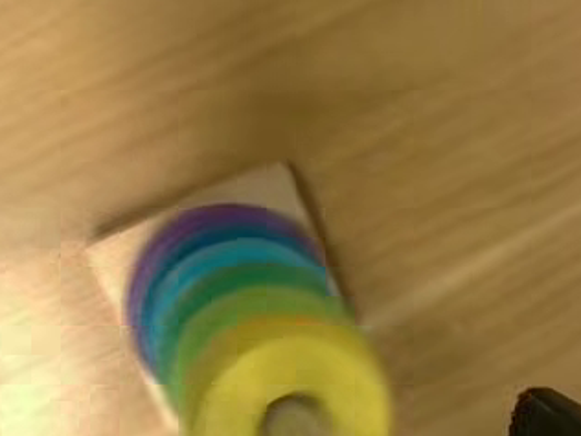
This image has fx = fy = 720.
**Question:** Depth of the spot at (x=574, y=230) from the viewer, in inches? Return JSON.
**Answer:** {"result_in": 13.1}

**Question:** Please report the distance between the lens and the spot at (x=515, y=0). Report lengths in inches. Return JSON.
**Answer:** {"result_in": 12.3}

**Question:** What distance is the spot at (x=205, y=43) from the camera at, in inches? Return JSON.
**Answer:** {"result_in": 11.3}

